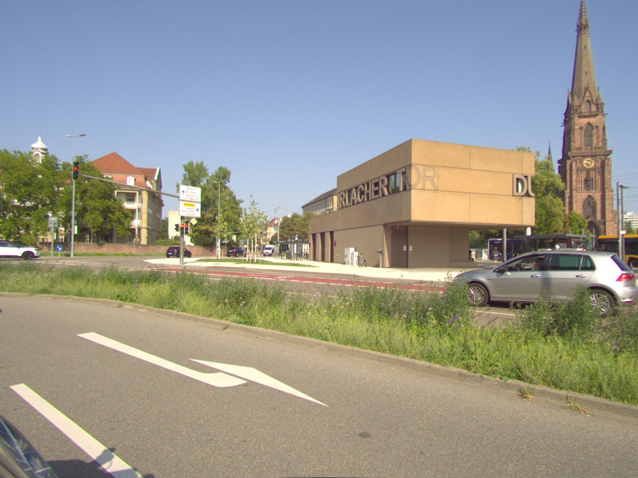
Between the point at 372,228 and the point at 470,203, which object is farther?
the point at 372,228

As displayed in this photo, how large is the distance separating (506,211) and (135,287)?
2212cm

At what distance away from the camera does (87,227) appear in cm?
7710

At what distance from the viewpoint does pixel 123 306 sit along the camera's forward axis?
29.8 ft

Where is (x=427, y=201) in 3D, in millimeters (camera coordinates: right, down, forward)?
(6337, -2114, 23075)

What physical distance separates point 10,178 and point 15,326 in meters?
81.0

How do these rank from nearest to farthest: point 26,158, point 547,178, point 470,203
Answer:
point 470,203 < point 547,178 < point 26,158

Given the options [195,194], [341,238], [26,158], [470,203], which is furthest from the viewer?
[26,158]

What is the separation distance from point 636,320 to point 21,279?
16.5 meters

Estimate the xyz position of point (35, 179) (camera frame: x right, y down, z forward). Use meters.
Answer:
(-53.04, -10.83, 75.48)

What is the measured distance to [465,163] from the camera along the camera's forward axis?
2394 centimetres

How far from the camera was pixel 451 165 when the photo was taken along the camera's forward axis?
2372 centimetres

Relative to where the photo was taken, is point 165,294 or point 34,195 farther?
point 34,195

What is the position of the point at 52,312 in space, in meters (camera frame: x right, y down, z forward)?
(-5.74, 1.54, 8.71)

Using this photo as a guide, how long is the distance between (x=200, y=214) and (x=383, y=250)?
15.0 metres

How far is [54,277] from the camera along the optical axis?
1276 centimetres

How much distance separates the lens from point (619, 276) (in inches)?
332

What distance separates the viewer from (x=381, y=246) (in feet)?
86.8

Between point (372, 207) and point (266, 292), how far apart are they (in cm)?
2013

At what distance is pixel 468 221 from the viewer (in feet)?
78.6

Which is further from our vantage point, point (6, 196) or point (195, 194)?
point (6, 196)

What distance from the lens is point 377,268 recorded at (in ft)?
88.2

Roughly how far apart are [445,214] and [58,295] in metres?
19.5
